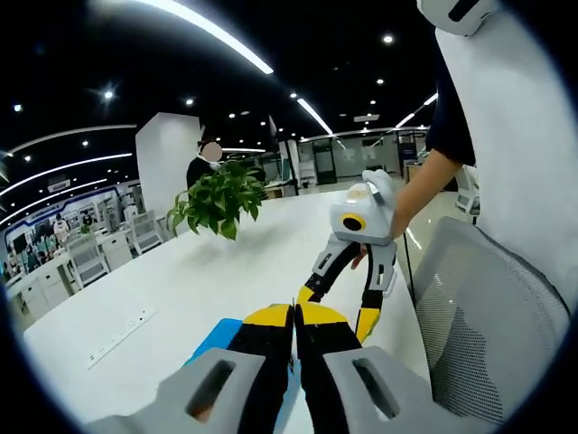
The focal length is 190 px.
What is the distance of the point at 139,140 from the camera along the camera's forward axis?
2.636 metres

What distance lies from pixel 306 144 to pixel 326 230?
5281 millimetres

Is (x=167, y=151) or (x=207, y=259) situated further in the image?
(x=167, y=151)

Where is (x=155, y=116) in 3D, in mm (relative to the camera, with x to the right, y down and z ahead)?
(-2454, -1823, 2391)

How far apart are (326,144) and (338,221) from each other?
222.88 inches

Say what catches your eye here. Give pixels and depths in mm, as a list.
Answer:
- potted plant [216, 202]: 584 mm

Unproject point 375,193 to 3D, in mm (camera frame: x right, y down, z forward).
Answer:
(93, -28, 201)

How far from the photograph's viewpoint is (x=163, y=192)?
2672 mm

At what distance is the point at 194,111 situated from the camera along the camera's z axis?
3132 mm

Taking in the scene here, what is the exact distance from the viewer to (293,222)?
979 mm

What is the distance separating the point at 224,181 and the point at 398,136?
6096 mm

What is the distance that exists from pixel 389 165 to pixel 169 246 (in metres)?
5.870

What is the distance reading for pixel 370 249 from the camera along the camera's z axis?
8.83 inches

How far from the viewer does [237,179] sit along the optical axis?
677 mm

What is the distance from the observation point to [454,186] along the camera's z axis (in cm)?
375.0

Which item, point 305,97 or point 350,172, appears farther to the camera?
point 350,172

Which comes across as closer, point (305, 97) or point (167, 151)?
point (167, 151)

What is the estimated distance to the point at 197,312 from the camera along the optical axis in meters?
0.360
